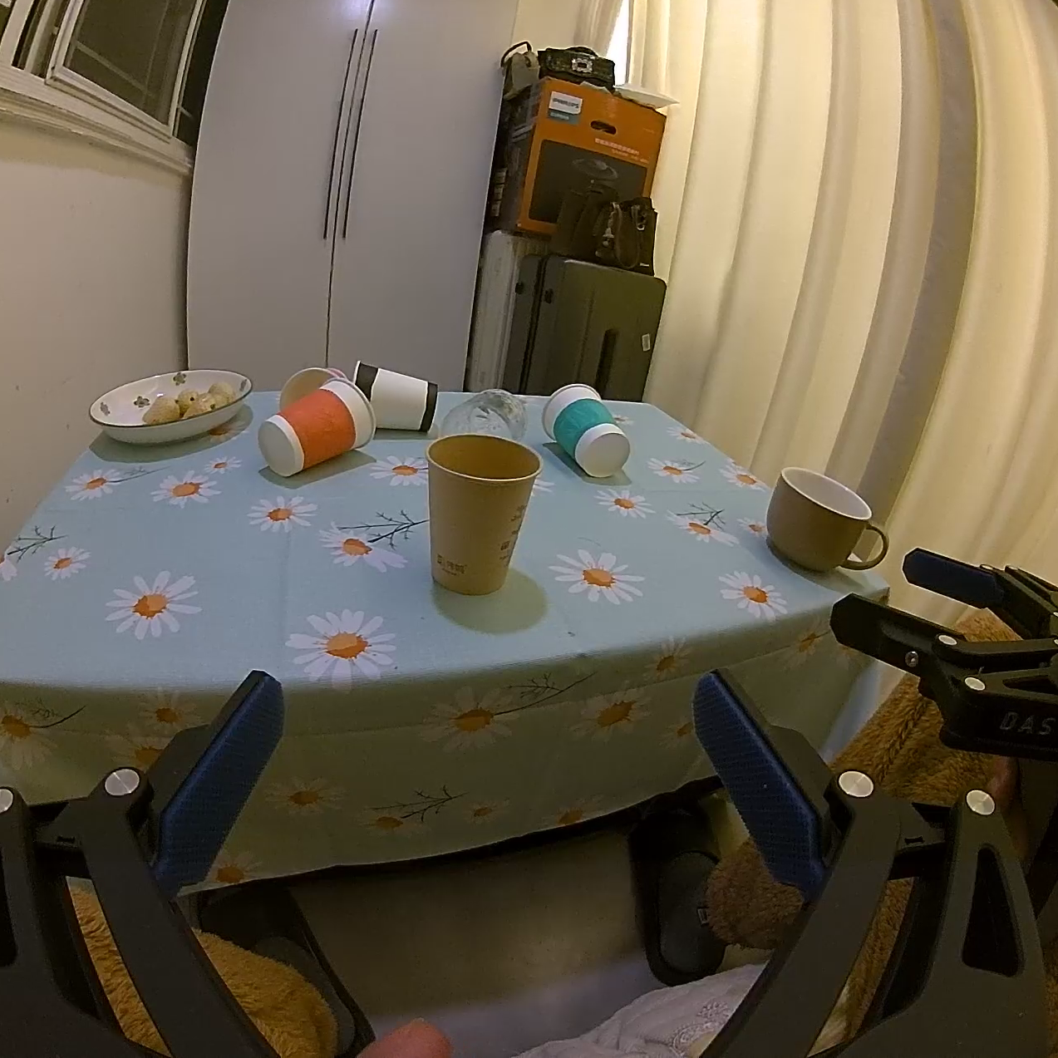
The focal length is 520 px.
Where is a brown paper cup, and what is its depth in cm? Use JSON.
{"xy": [478, 527], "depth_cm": 30.3}
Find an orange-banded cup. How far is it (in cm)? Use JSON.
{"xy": [330, 421], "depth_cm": 43.8}
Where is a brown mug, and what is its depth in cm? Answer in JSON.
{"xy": [819, 519], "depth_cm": 38.6}
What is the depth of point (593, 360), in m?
1.403
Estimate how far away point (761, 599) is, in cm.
37.0
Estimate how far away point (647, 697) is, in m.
0.342
